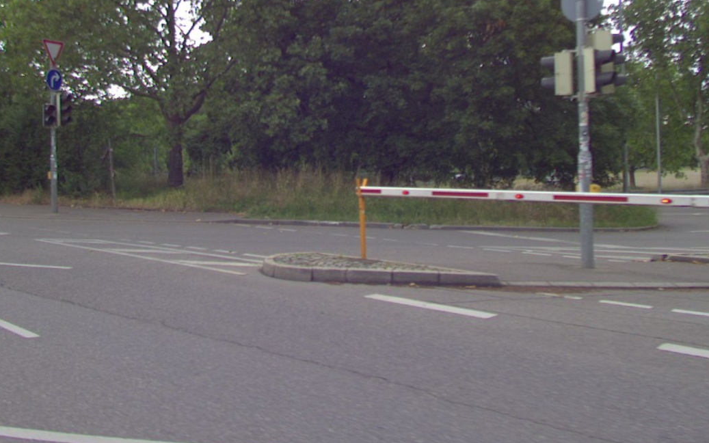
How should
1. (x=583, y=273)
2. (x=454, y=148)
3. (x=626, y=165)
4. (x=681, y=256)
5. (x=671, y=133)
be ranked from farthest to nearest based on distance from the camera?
1. (x=671, y=133)
2. (x=626, y=165)
3. (x=454, y=148)
4. (x=681, y=256)
5. (x=583, y=273)

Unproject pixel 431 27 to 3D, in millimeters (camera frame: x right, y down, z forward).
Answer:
(2242, -5549, 19991)

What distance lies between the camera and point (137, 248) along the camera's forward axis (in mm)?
11760

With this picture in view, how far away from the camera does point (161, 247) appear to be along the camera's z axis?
1210cm

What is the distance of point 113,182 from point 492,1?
11876 mm

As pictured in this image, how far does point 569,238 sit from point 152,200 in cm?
1127

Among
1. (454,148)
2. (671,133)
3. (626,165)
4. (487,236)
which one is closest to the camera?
(487,236)

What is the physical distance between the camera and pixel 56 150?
20.6 meters

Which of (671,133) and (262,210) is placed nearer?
(262,210)

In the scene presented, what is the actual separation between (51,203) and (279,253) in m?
11.9

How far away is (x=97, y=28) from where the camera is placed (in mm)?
18359

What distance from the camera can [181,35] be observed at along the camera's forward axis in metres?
21.6

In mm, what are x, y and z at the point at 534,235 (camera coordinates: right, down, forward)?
(4066, 270, 16304)

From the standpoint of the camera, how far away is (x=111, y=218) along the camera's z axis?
1755cm

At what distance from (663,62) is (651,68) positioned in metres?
0.61

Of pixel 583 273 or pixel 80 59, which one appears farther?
pixel 80 59

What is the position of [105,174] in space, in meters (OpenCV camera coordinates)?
(-7.56, -1.34, 20.00)

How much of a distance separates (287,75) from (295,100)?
2840mm

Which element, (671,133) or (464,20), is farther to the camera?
(671,133)

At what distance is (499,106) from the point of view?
1903 centimetres

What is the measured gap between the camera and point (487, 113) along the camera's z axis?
60.5 feet

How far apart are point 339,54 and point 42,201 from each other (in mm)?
10423

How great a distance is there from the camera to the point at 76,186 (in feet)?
66.6
